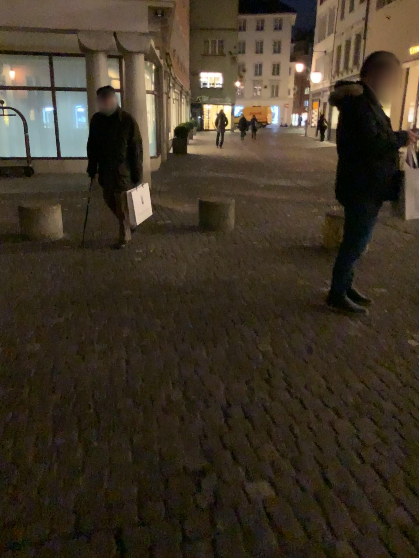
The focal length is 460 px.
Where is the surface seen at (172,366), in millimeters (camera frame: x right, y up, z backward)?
(-205, -530, -2609)

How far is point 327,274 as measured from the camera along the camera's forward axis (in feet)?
14.1

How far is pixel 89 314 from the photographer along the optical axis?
3.34 m

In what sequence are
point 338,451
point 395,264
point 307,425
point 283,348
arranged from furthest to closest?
point 395,264
point 283,348
point 307,425
point 338,451

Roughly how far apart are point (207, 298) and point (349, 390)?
1513mm

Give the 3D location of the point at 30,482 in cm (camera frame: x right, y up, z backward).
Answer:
(-68, -79, -175)

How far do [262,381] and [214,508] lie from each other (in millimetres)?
913

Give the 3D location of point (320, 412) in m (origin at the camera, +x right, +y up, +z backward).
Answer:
(0.54, -0.67, -2.20)

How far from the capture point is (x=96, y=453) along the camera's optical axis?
6.26ft

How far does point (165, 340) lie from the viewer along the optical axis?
293cm

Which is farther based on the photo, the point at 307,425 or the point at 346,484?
the point at 307,425

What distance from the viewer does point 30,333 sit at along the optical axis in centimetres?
303

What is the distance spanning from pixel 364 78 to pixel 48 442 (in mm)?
2896

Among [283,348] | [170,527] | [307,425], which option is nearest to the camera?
[170,527]

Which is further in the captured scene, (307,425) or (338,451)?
(307,425)

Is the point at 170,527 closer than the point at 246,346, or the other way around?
the point at 170,527

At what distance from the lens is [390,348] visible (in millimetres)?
2828

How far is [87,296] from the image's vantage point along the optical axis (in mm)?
3691

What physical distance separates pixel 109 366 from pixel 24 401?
0.50 m

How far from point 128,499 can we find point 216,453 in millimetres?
405

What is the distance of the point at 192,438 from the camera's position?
78.9 inches

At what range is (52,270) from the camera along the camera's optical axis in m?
4.38

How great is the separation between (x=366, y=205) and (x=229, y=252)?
6.64ft
